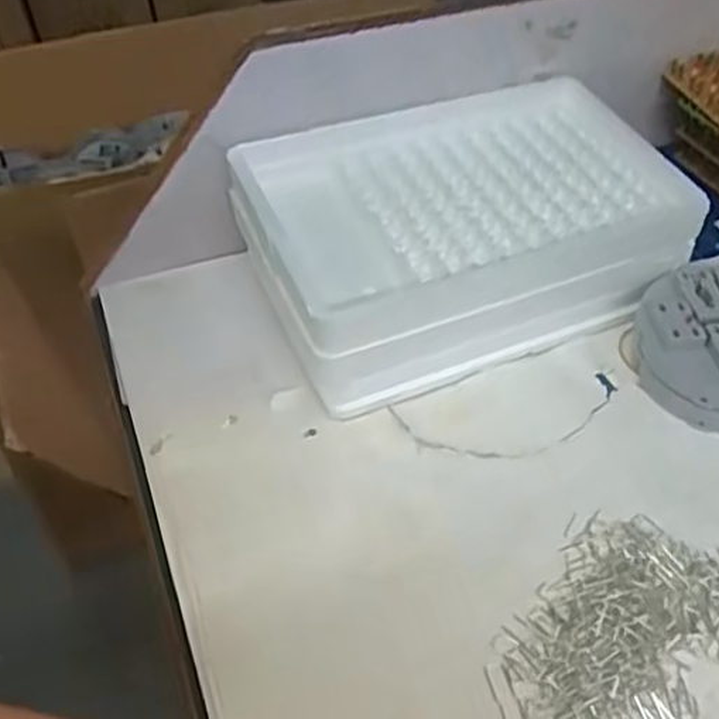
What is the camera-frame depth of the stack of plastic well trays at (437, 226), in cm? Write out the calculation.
Edge pixels: (288, 338), (704, 192)
Physical size parallel to the image plane ~ 26.8 cm
Size in the image = sqrt((704 - 288)**2 + (338 - 192)**2) = 441 px
Focal length ~ 830 px
Distance from the camera = focal length * physical size / size in the image = 830 * 26.8 / 441 = 50.4 cm
